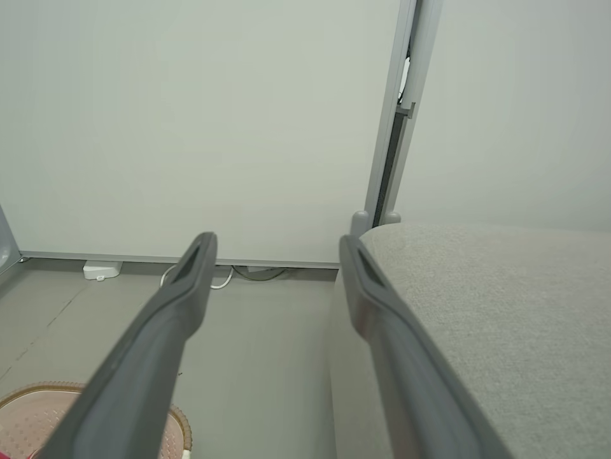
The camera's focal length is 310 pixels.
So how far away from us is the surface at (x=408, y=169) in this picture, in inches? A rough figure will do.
29 inches
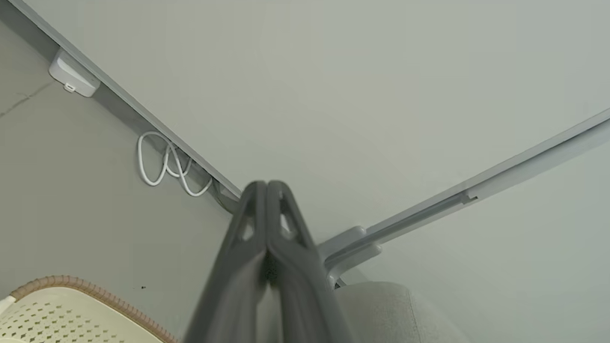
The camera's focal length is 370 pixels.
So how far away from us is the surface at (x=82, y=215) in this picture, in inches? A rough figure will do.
23 inches
